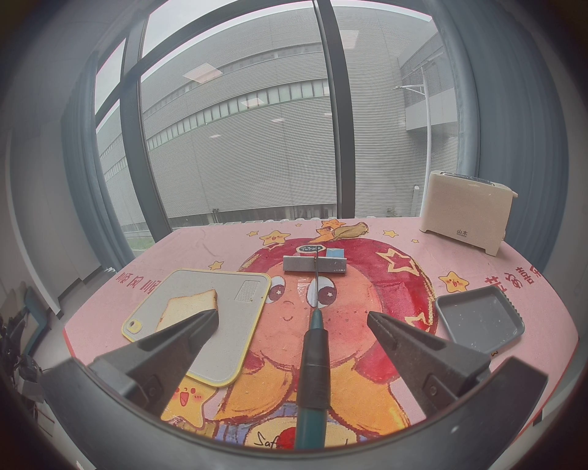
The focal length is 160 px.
<question>What distance separates pixel <369, 342> from the camera? Don't use digits.</question>
<answer>sixteen centimetres</answer>
<question>60 centimetres — is pixel <201, 244> closer than that to the camera?</question>
<answer>yes</answer>
<question>How far does the camera sit from pixel <198, 295>? Don't use digits.</question>
<answer>twenty-three centimetres</answer>
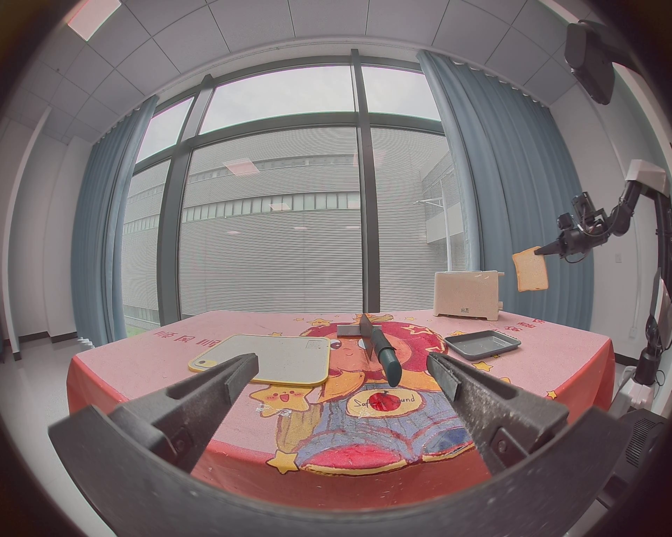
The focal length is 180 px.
<question>What distance separates pixel <207, 218> from the camera? Don't use digits.</question>
<answer>one hundred thirteen centimetres</answer>
<question>55 centimetres — is pixel <202, 193> closer than that to the camera?</question>
<answer>no</answer>
<question>How far does the camera sit from pixel <281, 284>? Don't use digits.</question>
<answer>one hundred eleven centimetres</answer>
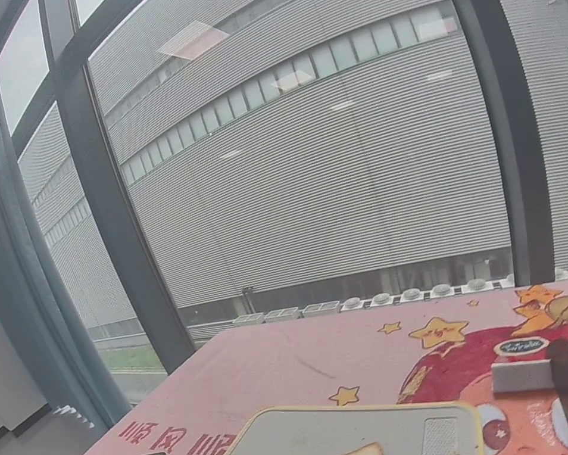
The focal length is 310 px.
<question>What distance separates pixel <251, 302> from the camera? Don't use digits.</question>
<answer>one hundred nineteen centimetres</answer>
<question>7 centimetres — is pixel <567, 419> closer than that to the camera?</question>
<answer>no</answer>
<question>How far does the camera sit from pixel <389, 102>? Don't use digits.</question>
<answer>eighty-two centimetres</answer>
